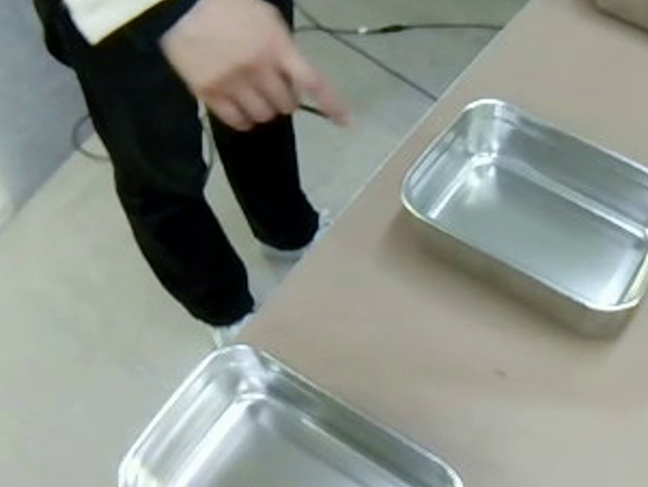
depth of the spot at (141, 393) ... 61.1 in
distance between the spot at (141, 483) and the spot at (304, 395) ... 4.5 in
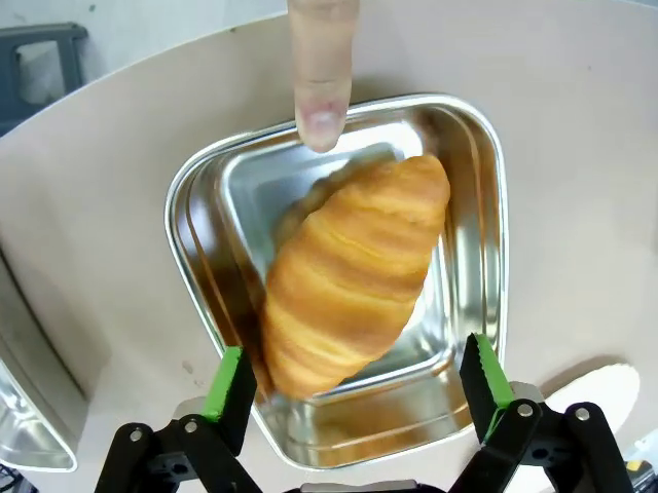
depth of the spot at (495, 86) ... 6.5 in
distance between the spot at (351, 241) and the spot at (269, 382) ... 3.6 in
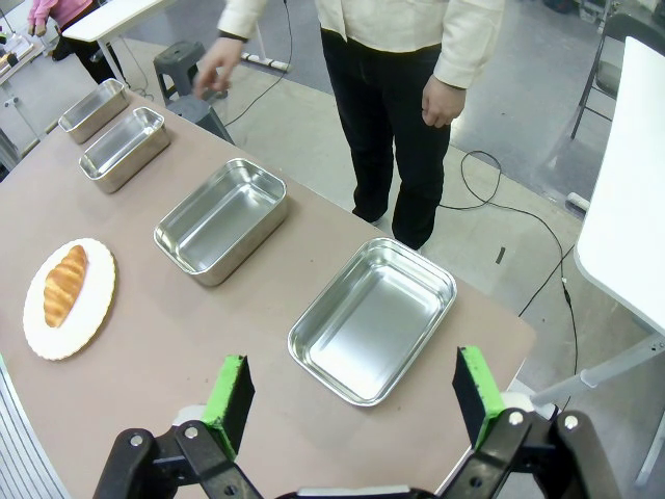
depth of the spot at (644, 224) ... 19.3 in
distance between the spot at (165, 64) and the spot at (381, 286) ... 77.3 in
